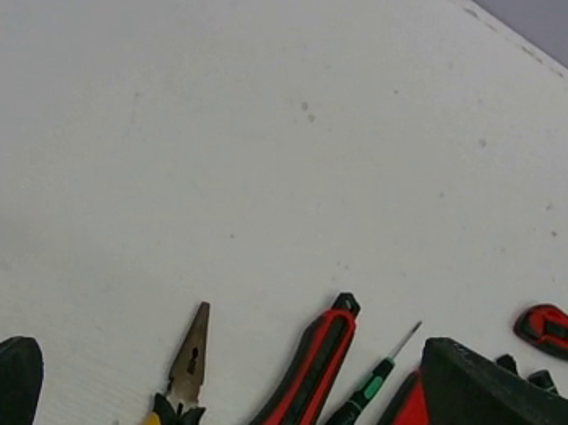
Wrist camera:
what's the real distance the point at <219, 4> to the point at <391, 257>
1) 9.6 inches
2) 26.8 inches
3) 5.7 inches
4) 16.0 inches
1) 9.6 inches
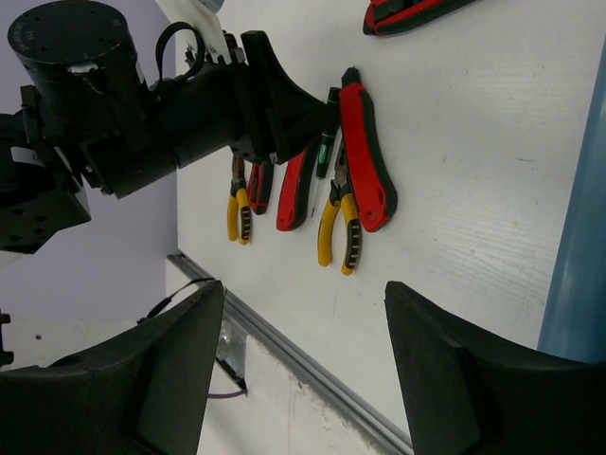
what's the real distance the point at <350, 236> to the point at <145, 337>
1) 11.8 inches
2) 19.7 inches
1) 11.8 inches
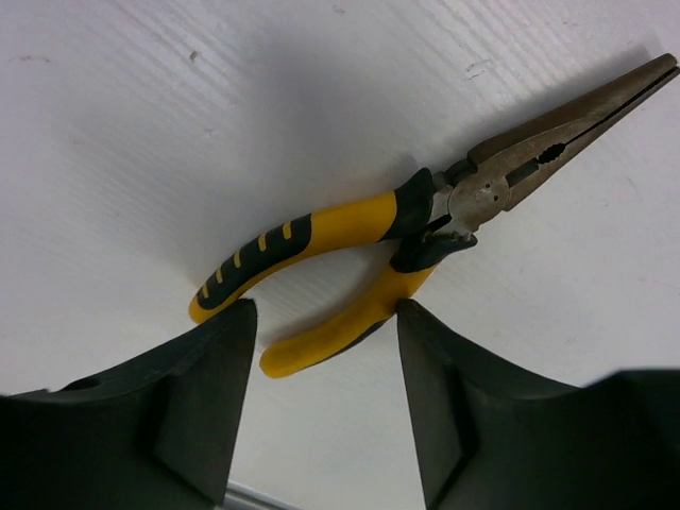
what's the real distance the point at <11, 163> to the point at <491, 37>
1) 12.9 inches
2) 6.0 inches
2) 6.0 inches
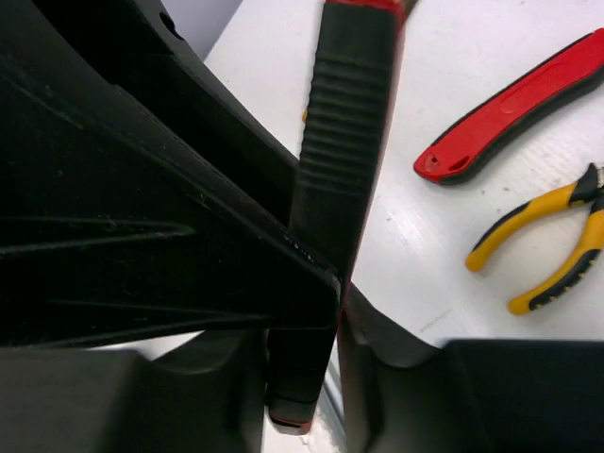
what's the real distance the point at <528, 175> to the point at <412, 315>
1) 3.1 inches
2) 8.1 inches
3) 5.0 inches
3) 5.0 inches
